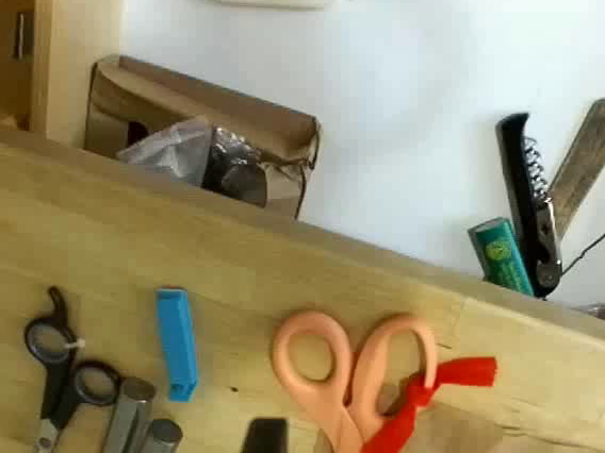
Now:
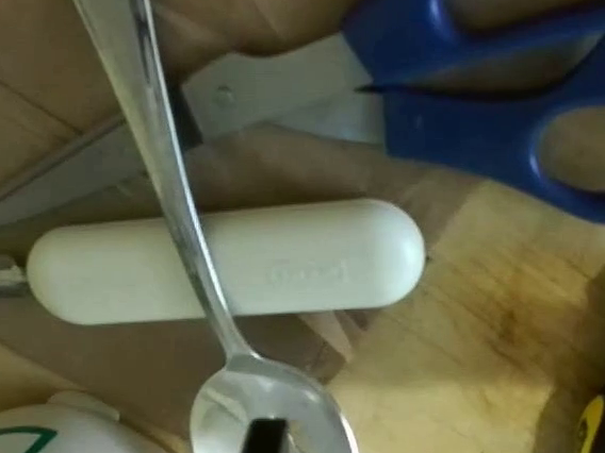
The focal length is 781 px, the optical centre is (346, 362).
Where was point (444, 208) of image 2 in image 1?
out of view
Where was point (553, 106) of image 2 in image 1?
out of view
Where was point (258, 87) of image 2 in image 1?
out of view
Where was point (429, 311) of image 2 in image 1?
out of view
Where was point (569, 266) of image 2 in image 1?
out of view
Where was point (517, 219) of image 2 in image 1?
out of view
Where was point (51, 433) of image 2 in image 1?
out of view
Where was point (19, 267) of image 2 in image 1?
out of view
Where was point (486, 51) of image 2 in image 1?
out of view
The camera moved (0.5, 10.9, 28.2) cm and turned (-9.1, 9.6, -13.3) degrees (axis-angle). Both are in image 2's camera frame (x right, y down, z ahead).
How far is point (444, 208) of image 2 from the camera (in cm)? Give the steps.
Same point in image 1: out of view, so can't triangulate
Depth ≈ 20.4 cm
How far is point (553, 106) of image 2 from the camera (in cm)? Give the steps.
Same point in image 1: out of view, so can't triangulate
Depth ≈ 17.4 cm
